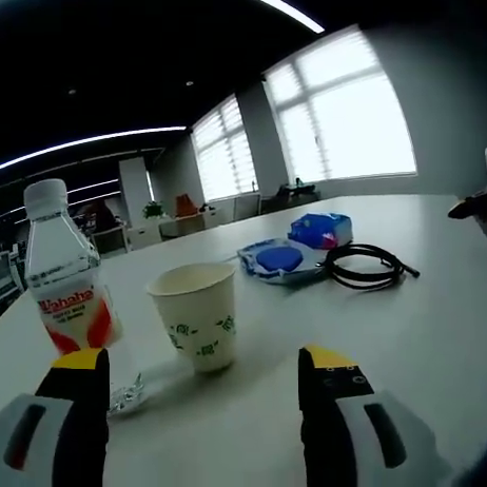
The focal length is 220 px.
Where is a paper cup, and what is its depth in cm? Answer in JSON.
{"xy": [193, 294], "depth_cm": 15.5}
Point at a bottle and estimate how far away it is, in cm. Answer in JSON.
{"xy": [61, 259], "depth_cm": 11.8}
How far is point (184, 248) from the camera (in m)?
0.77
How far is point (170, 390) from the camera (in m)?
0.16
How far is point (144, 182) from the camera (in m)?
5.32
